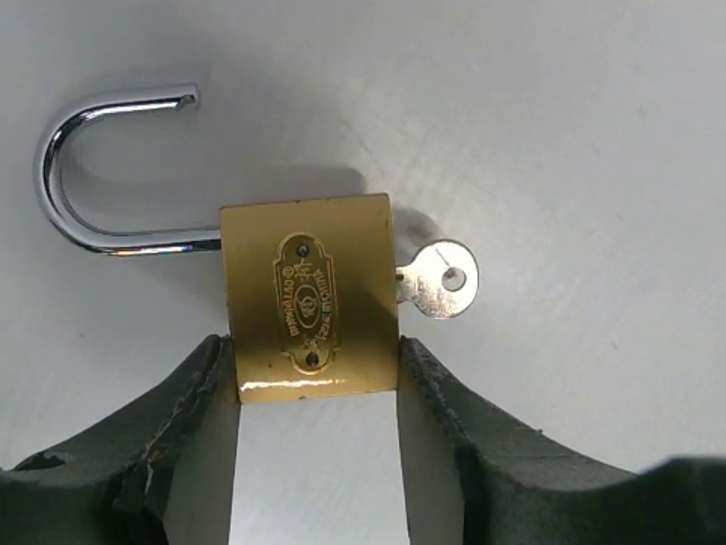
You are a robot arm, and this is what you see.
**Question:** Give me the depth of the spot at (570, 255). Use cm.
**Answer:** approximately 17.1 cm

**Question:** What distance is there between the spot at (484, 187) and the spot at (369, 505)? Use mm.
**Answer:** approximately 104 mm

